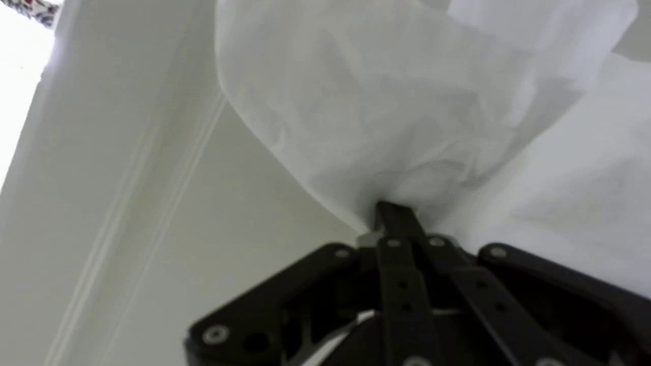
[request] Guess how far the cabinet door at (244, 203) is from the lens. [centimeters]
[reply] About 19 centimeters from the camera.
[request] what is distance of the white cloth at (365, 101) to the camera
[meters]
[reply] Around 0.16 meters.
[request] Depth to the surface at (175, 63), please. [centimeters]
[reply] Close to 17 centimeters.
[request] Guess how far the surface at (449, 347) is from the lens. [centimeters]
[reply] Approximately 8 centimeters.
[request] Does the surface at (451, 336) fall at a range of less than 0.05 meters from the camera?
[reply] no
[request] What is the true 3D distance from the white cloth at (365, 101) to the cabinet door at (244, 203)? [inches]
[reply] That's roughly 3 inches.
